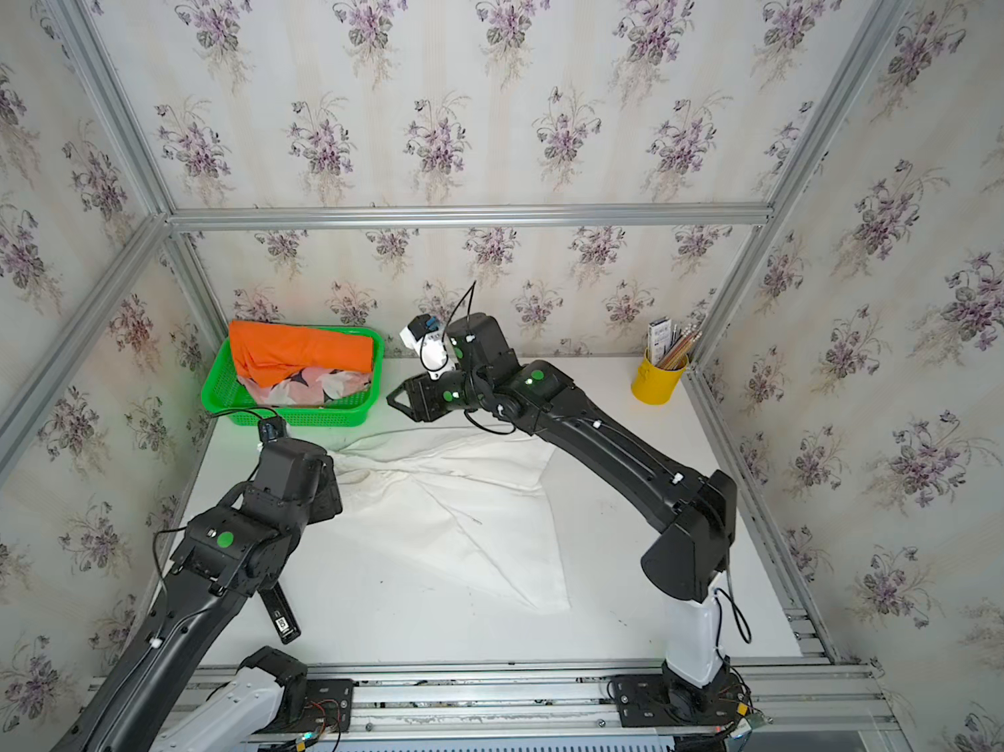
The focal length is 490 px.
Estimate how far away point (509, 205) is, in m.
0.990
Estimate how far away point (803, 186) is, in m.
0.912
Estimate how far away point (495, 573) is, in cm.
86.6
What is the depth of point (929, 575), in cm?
70.0
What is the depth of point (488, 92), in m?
0.832
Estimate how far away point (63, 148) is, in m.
0.728
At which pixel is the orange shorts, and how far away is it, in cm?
(264, 354), 110.0 cm
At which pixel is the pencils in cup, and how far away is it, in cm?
(669, 344), 108.8 cm
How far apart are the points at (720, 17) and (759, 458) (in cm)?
82.0
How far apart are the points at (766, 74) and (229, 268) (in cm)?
107.9
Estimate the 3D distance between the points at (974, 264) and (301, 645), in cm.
112.3
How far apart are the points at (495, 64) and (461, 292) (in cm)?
45.1
